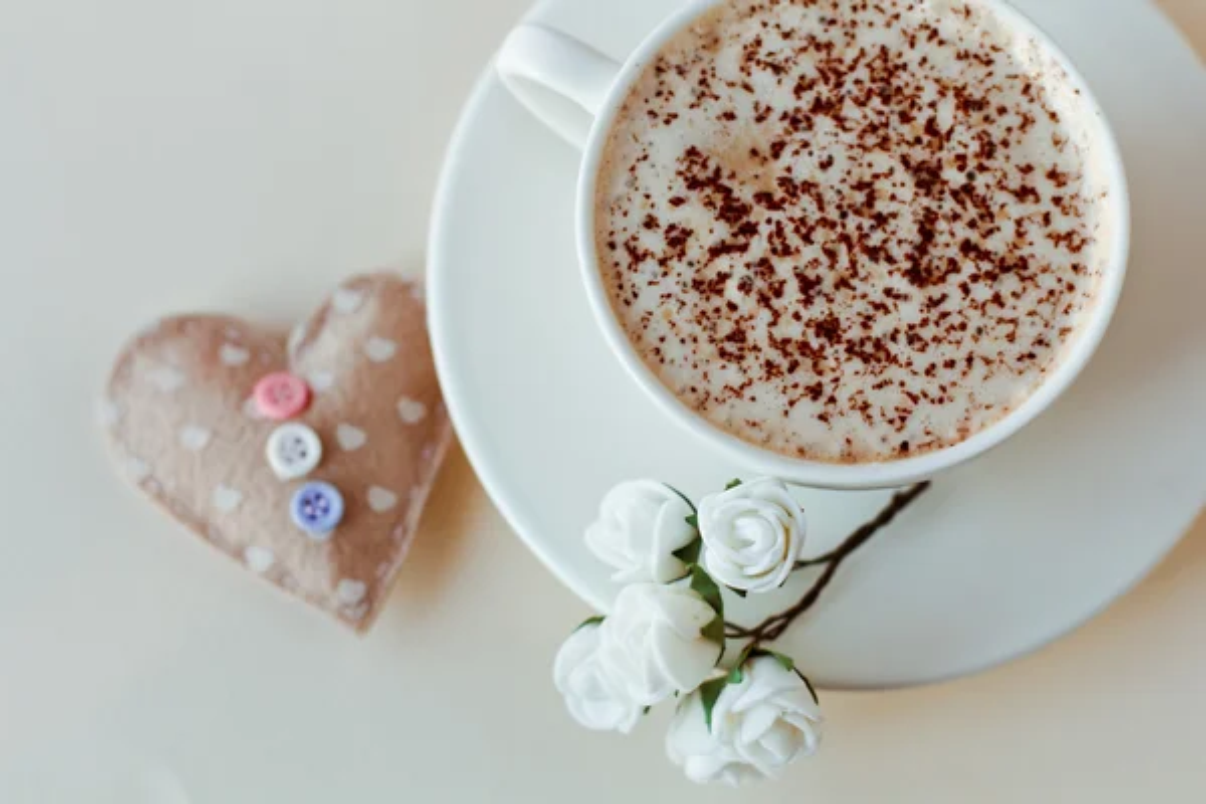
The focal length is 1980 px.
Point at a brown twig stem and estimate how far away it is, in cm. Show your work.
Pixel: (829, 571)
Edge pixels: (750, 642), (927, 483)
Size in the image = √((927 - 750)² + (642 - 483)²) = 238 px
Physical size ≈ 4.4 cm
Distance from the camera = focal length · physical size / size in the image = 1980 · 4.4 / 238 = 36.6 cm
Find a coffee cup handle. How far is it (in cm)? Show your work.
Pixel: (557, 79)
Edge pixels: (507, 37), (597, 113)
Size in the image = √((597 - 507)² + (113 - 37)²) = 118 px
Physical size ≈ 2.0 cm
Distance from the camera = focal length · physical size / size in the image = 1980 · 2.0 / 118 = 33.6 cm
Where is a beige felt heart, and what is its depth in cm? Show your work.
Pixel: (228, 439)
Edge pixels: (107, 394), (433, 475)
Size in the image = √((433 - 107)² + (475 - 394)²) = 336 px
Physical size ≈ 6.8 cm
Distance from the camera = focal length · physical size / size in the image = 1980 · 6.8 / 336 = 40.1 cm
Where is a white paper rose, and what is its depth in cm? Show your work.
Pixel: (746, 726)
Edge pixels: (674, 760), (813, 698)
Size in the image = √((813 - 674)² + (760 - 698)²) = 152 px
Physical size ≈ 2.6 cm
Distance from the camera = focal length · physical size / size in the image = 1980 · 2.6 / 152 = 33.9 cm
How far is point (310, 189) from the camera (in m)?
0.42
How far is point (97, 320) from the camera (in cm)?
42.1
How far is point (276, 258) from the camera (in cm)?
41.9
